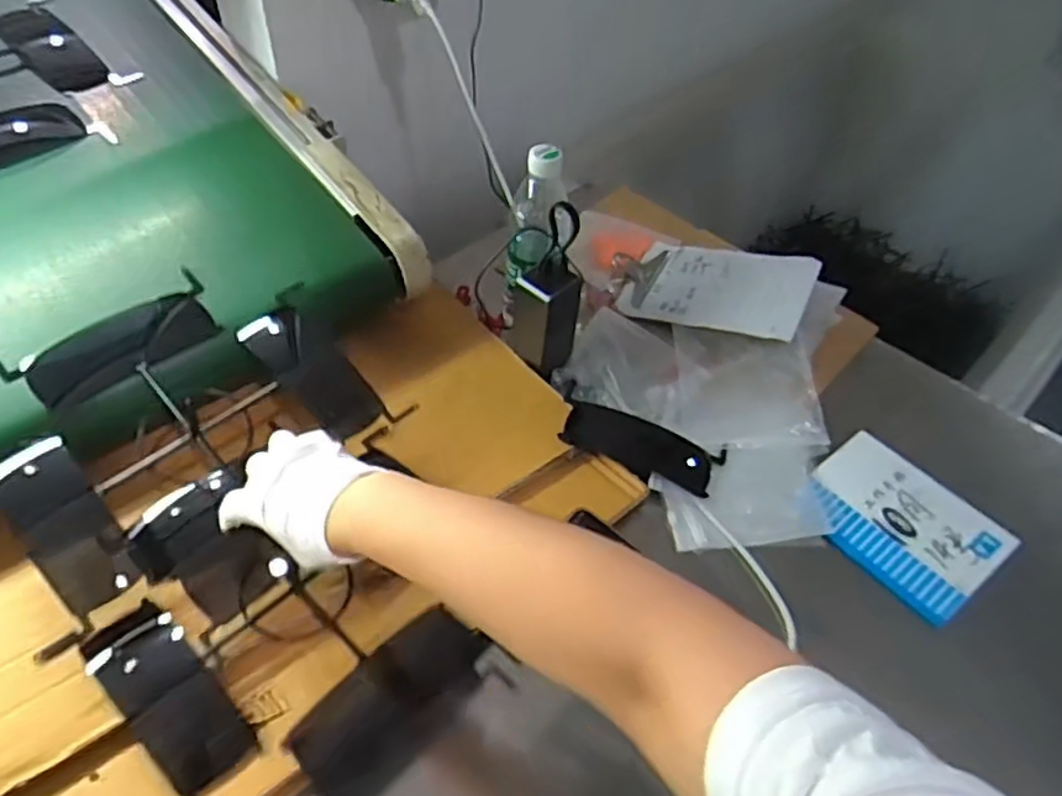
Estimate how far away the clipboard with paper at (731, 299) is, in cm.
87.4
